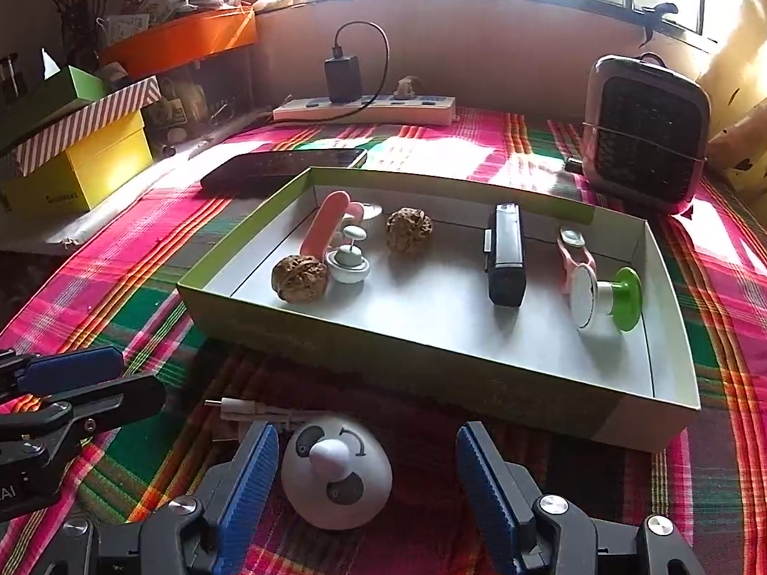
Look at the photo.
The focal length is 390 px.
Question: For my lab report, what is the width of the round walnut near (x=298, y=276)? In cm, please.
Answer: 3.0cm

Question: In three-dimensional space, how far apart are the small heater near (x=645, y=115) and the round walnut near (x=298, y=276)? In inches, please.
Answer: 12.1in

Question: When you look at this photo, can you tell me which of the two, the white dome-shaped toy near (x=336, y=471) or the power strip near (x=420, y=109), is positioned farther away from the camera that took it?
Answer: the power strip

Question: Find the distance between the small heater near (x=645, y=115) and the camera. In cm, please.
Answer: 21.5cm

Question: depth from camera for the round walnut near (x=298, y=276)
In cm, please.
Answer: 19.4cm

